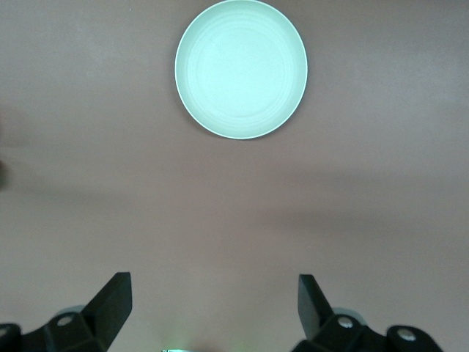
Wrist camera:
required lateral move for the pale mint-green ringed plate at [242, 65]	right
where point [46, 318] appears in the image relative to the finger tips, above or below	below
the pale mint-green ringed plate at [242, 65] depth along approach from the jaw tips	36 centimetres
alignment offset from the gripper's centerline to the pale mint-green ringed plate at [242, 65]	2 centimetres right, 21 centimetres up
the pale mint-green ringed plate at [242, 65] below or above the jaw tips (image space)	above
